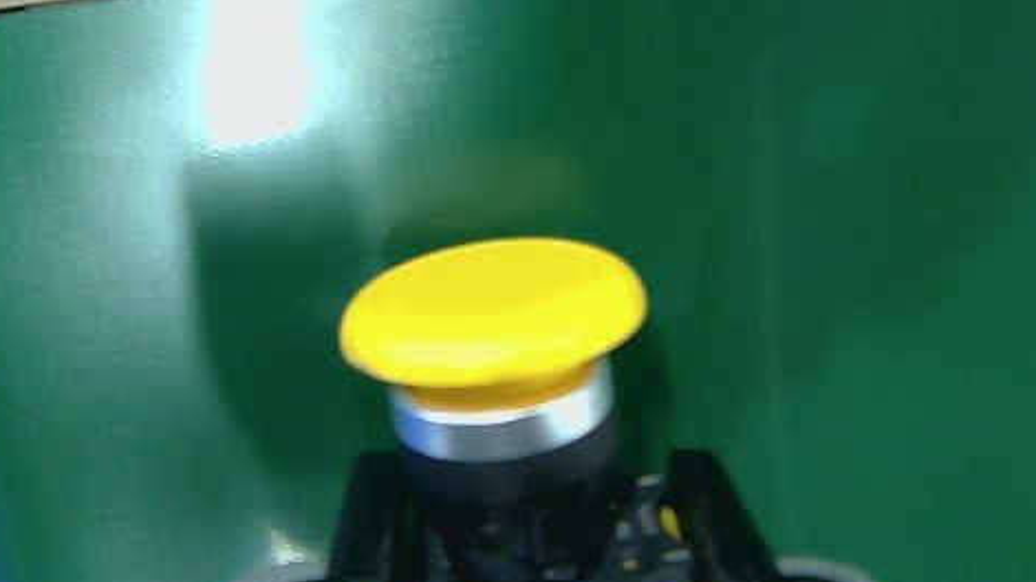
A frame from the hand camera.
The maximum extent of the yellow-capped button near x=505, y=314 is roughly 0.041 meters.
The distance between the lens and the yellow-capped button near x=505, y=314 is 0.135 meters.
